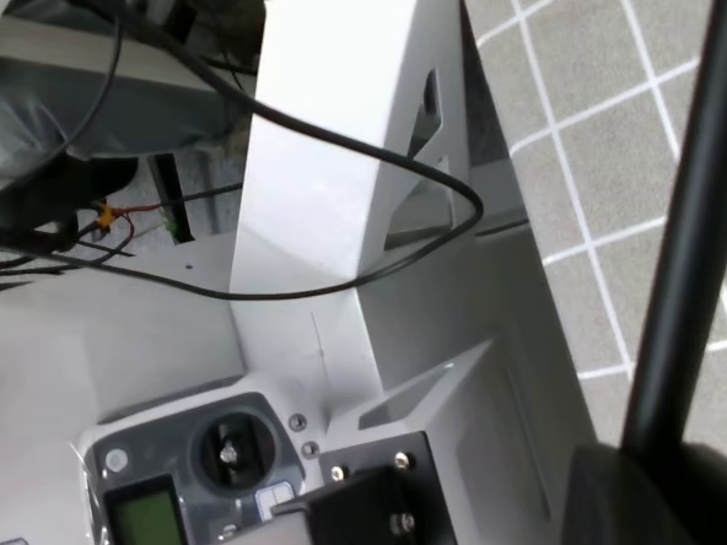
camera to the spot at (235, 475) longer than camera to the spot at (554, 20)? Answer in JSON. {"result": true}
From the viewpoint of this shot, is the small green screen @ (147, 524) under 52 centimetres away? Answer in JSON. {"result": true}
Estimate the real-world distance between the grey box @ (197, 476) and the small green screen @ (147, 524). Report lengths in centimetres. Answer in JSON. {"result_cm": 3.0}
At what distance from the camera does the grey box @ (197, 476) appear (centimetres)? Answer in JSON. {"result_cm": 33.1}
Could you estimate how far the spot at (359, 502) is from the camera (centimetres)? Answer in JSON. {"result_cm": 25.4}
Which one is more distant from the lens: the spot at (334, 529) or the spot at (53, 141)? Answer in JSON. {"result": "spot at (53, 141)"}
